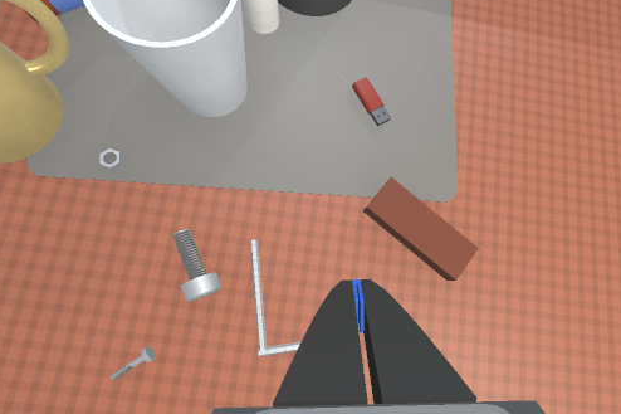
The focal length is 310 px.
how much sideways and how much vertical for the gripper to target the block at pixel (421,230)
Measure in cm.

right by 5.2 centimetres, then up by 1.3 centimetres

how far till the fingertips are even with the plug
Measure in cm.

11.7 centimetres

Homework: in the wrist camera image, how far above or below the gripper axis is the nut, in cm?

up by 6.4 centimetres

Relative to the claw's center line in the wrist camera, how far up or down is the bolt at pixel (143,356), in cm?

down by 5.6 centimetres

